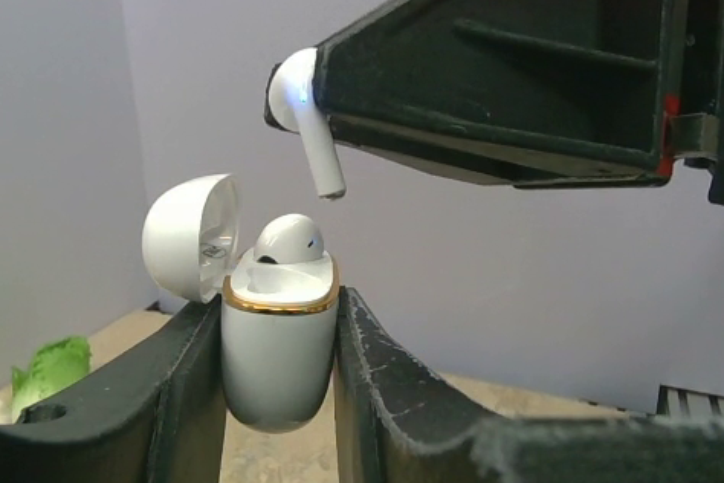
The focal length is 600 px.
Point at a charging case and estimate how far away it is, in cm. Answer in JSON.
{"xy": [280, 309], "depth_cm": 11.2}
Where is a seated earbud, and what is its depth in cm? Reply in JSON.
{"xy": [290, 240], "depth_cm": 12.5}
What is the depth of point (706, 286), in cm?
62.0
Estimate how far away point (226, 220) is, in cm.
13.2
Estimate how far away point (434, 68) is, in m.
0.122
